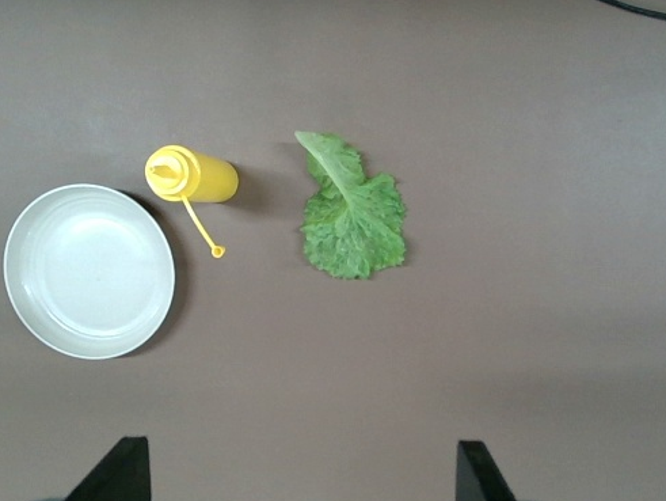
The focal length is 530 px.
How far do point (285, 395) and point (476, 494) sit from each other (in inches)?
19.76

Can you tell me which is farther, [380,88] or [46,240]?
[46,240]

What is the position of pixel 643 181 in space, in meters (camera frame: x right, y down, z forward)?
(0.330, -0.073, 0.549)

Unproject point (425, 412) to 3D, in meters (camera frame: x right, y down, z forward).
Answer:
(0.105, 0.184, 0.591)

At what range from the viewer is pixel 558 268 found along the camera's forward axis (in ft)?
1.852

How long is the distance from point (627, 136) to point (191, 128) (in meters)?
0.469

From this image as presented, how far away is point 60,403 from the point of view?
2.070 ft

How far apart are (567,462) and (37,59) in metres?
0.753

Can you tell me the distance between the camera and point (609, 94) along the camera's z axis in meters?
0.544

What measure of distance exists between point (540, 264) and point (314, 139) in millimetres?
278

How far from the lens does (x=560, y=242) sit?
0.562 m

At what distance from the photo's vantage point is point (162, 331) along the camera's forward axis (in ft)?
2.004

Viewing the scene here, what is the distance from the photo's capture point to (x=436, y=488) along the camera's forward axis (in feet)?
1.964

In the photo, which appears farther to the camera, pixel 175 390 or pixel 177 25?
pixel 175 390

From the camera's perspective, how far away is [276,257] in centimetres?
59.2

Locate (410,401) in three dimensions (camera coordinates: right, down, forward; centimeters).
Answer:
(8.8, 17.1, 59.2)

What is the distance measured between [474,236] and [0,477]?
2.111ft

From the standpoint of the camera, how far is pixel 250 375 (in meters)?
0.606

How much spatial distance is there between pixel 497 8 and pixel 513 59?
0.054m

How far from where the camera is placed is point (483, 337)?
578mm
